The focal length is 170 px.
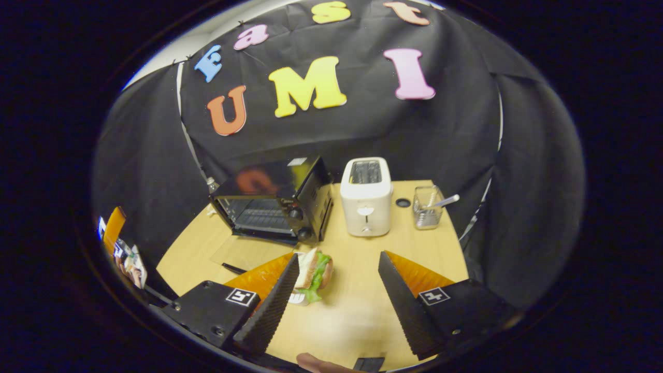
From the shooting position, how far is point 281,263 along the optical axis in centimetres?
12.0

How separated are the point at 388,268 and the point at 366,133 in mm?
682

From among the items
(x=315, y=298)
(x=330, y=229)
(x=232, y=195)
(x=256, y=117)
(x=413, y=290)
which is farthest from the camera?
(x=256, y=117)

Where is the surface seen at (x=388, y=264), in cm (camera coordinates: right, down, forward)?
(4.5, 6.8, 11.8)

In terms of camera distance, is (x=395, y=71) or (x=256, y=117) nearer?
(x=395, y=71)

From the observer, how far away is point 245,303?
0.057 m

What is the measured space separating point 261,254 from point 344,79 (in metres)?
0.799

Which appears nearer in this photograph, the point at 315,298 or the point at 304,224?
the point at 315,298

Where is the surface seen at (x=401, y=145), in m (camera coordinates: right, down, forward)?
(0.310, -0.235, 0.681)

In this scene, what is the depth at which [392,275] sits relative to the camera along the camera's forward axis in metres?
0.103

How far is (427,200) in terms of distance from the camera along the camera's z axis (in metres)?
0.446

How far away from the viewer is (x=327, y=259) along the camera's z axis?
0.284 meters

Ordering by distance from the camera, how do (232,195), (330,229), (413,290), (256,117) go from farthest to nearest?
(256,117) → (330,229) → (232,195) → (413,290)

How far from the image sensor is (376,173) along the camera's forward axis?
46.8 cm

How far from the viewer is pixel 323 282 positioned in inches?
10.21

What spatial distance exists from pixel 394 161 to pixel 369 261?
1.785ft

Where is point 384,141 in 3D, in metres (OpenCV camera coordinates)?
(0.233, -0.251, 0.691)

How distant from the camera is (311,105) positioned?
0.647 m

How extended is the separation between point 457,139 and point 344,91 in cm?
56.5

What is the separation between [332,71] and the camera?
54.1cm

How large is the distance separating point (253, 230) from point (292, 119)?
56.6 cm

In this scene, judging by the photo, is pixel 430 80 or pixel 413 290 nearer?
pixel 413 290

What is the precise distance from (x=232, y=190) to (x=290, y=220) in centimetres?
18.9
